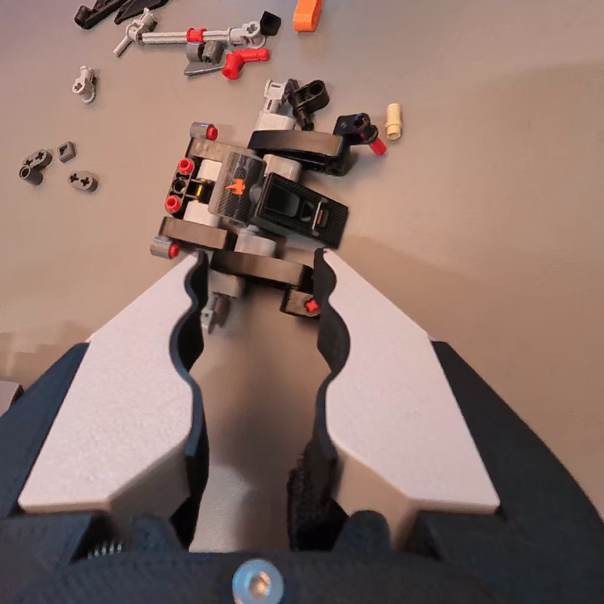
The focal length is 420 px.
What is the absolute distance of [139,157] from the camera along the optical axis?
185mm

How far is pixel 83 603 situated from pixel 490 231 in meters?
0.144

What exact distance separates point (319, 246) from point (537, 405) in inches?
3.36

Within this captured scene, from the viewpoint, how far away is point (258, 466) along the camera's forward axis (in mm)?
146

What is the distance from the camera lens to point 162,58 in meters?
0.193

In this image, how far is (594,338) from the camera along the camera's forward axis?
0.132 metres

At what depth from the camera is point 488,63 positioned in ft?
0.513

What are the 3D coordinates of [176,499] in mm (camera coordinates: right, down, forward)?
(-23, 35, 73)

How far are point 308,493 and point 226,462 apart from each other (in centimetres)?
3.1

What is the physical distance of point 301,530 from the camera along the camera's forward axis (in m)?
0.138

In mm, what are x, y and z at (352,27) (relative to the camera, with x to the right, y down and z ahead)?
(19, -113, 173)

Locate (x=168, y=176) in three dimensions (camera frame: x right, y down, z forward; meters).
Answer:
(-0.060, -0.056, 0.179)

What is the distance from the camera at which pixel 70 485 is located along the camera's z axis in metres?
0.061

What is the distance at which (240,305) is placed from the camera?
15.9 cm

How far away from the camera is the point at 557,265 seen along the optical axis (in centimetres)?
13.8
